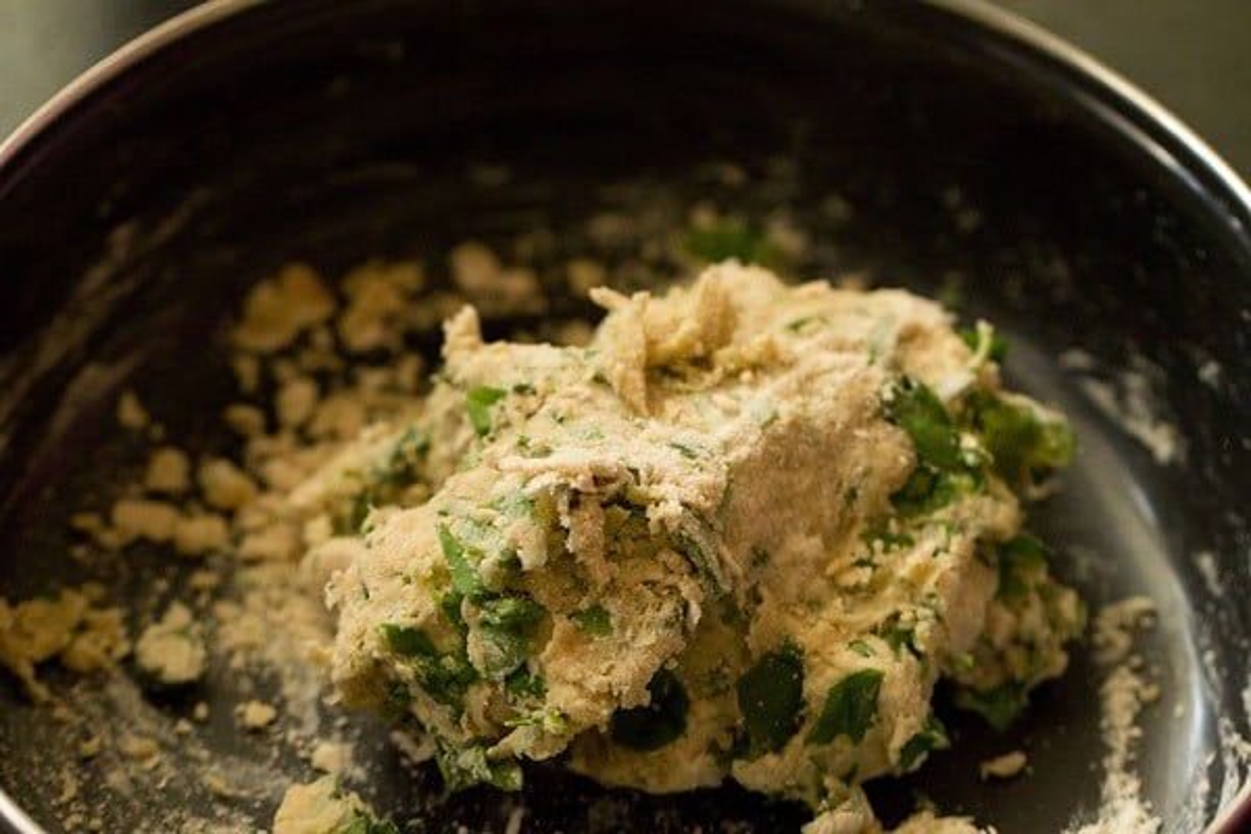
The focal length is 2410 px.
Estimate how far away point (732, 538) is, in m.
0.386
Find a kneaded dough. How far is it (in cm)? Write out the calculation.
Location: (699, 545)
Opposite edges: (317, 576), (1018, 513)
Apparent span = sqrt((1018 - 317)**2 + (576 - 513)**2) = 704 px
Actual span ~ 11.5 cm
Depth = focal length * actual span / apparent span = 2410 * 11.5 / 704 = 39.4 cm
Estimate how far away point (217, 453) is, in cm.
44.5
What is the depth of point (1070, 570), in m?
0.439
